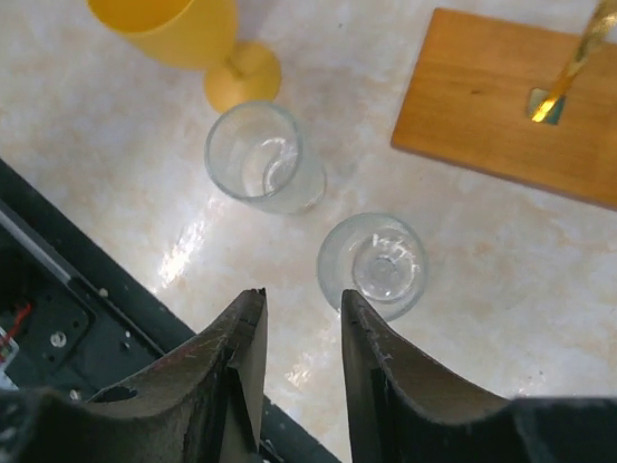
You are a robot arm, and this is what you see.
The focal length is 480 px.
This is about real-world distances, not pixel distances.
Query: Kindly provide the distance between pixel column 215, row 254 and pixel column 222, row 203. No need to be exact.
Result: Around 5 centimetres.
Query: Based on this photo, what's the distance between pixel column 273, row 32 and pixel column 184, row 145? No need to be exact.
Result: About 13 centimetres.
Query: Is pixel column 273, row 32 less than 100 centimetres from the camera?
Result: Yes.
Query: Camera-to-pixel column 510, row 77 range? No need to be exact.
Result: Depth: 37 centimetres.
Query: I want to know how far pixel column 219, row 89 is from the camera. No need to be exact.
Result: About 44 centimetres from the camera.
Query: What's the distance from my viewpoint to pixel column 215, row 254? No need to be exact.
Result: About 44 centimetres from the camera.
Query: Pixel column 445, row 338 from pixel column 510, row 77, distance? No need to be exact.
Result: My estimate is 21 centimetres.
